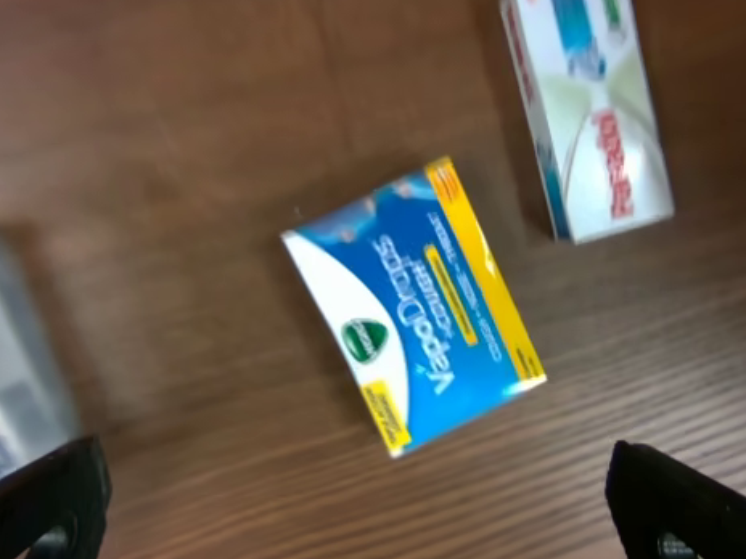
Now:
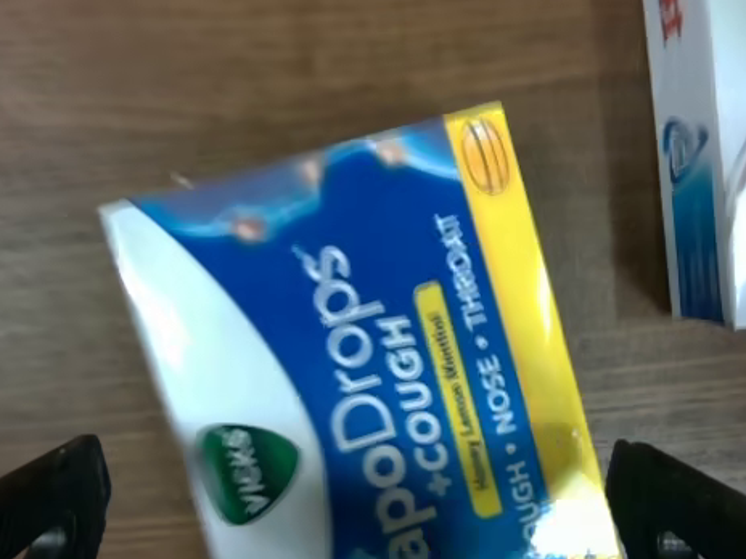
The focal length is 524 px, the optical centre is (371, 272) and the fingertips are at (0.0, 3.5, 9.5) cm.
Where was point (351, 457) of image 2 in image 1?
[409, 327]
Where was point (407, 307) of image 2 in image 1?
[422, 258]
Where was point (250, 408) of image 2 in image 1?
[361, 312]
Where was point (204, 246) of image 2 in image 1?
[330, 245]
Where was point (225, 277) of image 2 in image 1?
[341, 258]
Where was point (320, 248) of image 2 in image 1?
[379, 236]
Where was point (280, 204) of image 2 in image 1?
[359, 221]
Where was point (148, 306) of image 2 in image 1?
[309, 275]
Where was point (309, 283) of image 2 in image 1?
[377, 254]
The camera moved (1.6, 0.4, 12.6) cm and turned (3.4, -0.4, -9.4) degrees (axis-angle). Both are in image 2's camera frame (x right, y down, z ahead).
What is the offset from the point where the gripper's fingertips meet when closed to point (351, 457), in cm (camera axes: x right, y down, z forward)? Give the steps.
In image 1: (409, 327)
Lens distortion: small
Without the rotation = (409, 327) rotated by (-3.4, 0.4, 9.4) degrees = (401, 364)
Parallax in y = 364 - 457 = -93 px
Pixels from centre = 364 - 272 = 92 px
Depth = (focal length * move down - pixels from centre * move ahead) / parallax = (524 * 0.4 - 92 * 12.6) / (-93) = (209.6 - 1159.2) / (-93) = -949.6 / (-93) = 10.2 cm
Right of the camera = (x - centre x) * depth / focal length = (351 - 371) * 10.2 / 524 = -0.4 cm
Down from the camera = (y - centre y) * depth / focal length = (457 - 272) * 10.2 / 524 = 3.6 cm
From the fingertips = (right, down, depth) - fingertips = (-0.4, 3.6, 10.2) - (0.0, 3.5, 9.5) = (-0.4, 0.1, 0.7) cm
Between the fingers? maybe
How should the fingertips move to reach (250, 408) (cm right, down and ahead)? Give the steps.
In image 1: (361, 312)
Lens distortion: small
Without the rotation = (361, 312) rotated by (-3.4, 0.4, 9.4) degrees = (356, 341)
Parallax in x = 356 - 250 = 106 px
Pixels from centre = 356 - 371 = -15 px
Depth = (focal length * move right - pixels from centre * move ahead) / parallax = (524 * 1.6 - (-15) * 12.6) / 106 = (838.4 - (-189)) / 106 = 1027.4 / 106 = 9.7 cm
Right of the camera = (x - centre x) * depth / focal length = (250 - 371) * 9.7 / 524 = -2.2 cm
Down from the camera = (y - centre y) * depth / focal length = (408 - 272) * 9.7 / 524 = 2.5 cm
From the fingertips = (right, down, depth) - fingertips = (-2.2, 2.5, 9.7) - (0.0, 3.5, 9.5) = (-2.2, -1.0, 0.2) cm
Between the fingers? maybe
